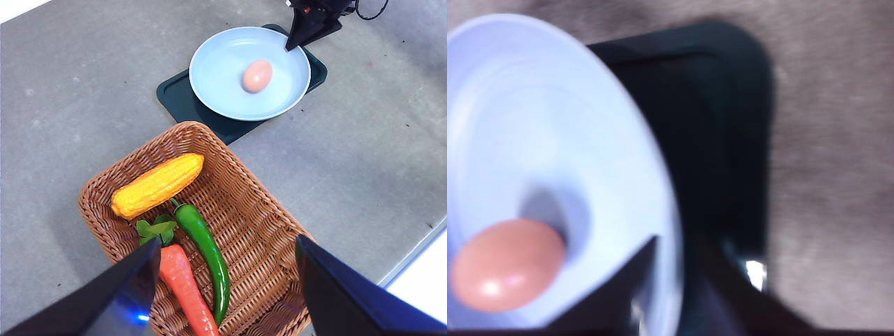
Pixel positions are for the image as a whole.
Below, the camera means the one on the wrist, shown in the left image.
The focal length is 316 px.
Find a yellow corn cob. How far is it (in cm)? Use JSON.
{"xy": [157, 186], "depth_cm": 41.5}
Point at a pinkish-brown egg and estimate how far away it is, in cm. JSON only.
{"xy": [256, 75], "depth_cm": 53.2}
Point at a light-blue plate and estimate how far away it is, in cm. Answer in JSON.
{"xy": [216, 77], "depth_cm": 56.7}
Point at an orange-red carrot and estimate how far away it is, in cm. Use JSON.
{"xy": [182, 286], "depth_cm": 37.3}
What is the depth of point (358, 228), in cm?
44.5
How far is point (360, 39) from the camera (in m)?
0.61
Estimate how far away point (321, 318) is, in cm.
9.9
